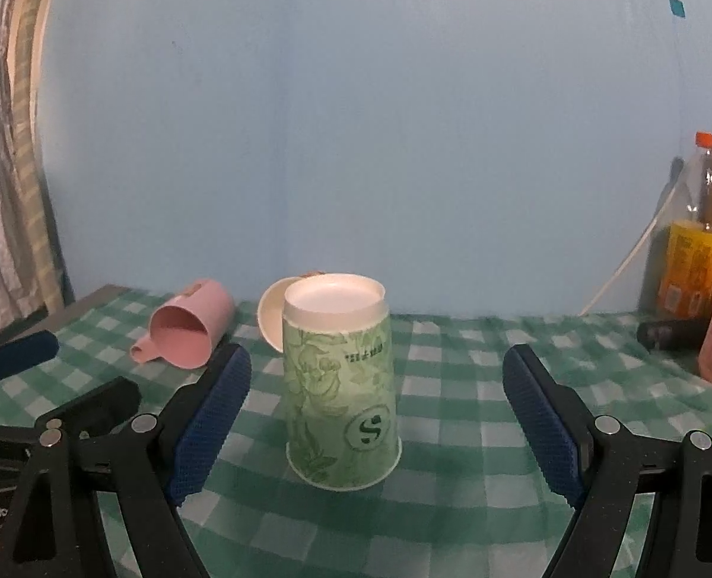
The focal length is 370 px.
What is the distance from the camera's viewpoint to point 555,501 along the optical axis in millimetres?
190

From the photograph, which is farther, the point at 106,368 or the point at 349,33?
the point at 349,33

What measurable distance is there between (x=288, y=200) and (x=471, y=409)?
0.33 meters

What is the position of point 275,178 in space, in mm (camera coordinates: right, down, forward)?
(-105, -140, 447)

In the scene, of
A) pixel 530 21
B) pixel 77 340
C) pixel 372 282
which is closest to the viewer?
pixel 372 282

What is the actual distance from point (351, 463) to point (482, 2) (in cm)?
49.2

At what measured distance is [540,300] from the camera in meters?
0.45

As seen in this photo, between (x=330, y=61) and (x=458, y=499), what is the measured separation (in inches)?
18.15

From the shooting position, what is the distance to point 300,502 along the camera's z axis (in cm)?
21.3

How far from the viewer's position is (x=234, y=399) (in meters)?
0.10

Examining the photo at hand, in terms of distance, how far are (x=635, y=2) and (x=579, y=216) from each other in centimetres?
33.5

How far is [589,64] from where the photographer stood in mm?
323

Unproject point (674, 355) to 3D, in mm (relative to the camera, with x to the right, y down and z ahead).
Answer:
(372, 92, 306)

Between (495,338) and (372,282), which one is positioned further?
(495,338)

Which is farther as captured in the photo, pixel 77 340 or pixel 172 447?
pixel 77 340

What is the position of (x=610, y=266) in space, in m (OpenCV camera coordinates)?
(0.346, -0.023, 0.413)

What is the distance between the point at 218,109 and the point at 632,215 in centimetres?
58.0

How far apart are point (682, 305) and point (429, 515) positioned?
0.41 m

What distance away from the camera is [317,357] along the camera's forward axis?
0.19m

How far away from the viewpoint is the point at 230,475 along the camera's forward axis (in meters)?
0.23

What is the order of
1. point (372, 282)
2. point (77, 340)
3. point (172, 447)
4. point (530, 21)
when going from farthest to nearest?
point (77, 340)
point (530, 21)
point (372, 282)
point (172, 447)

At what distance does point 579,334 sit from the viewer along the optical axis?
390 millimetres

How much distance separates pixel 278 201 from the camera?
45.8 cm
